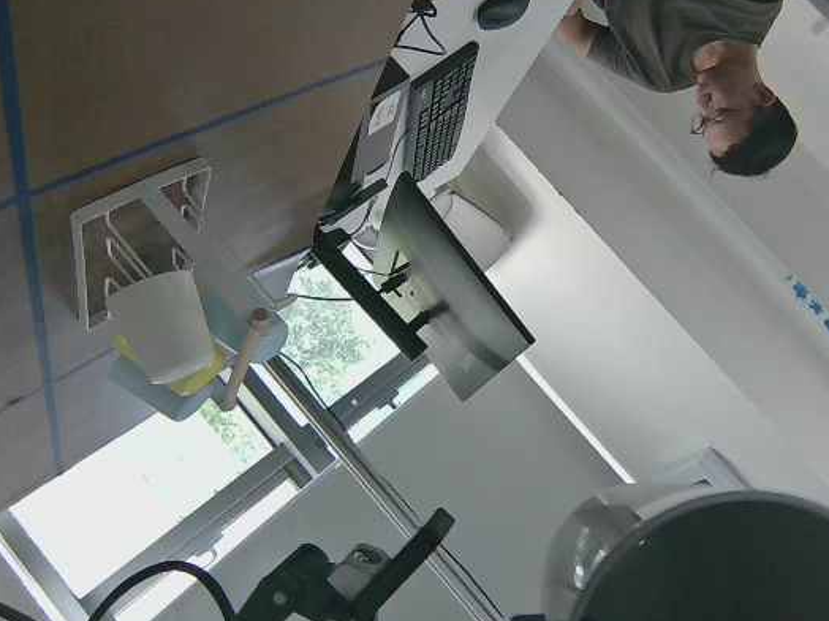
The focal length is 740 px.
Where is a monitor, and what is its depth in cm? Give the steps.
Pixel: (431, 282)
Edge pixels: (383, 219), (497, 370)
Apparent size = √((497 - 383)² + (370 - 219)²) = 189 px
Actual size ≈ 31.4 cm
Depth = focal length × actual size / apparent size = 740 × 31.4 / 189 = 122.9 cm
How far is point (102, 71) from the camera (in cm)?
52.4
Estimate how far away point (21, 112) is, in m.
0.50
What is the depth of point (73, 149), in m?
0.57
